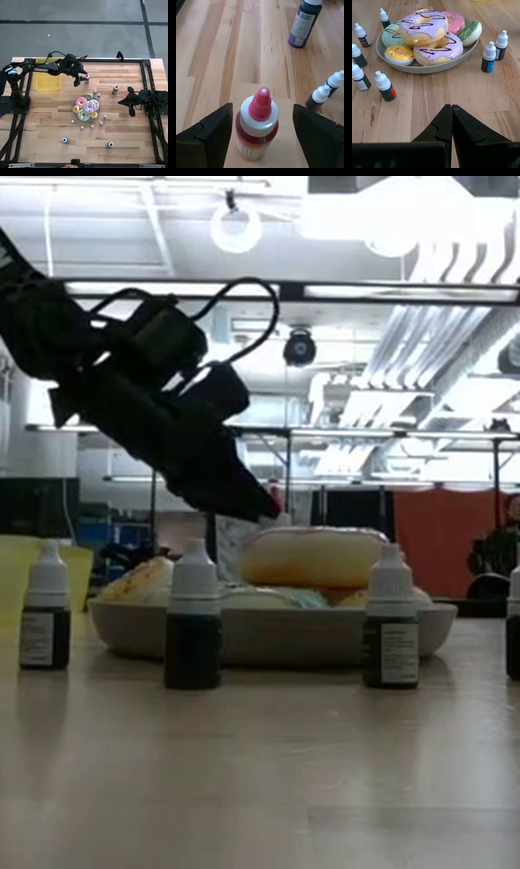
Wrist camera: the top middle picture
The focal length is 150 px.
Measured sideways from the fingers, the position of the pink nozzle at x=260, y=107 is 0.005 m to the left.
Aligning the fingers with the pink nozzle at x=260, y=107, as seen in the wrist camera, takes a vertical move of 0.008 m up.
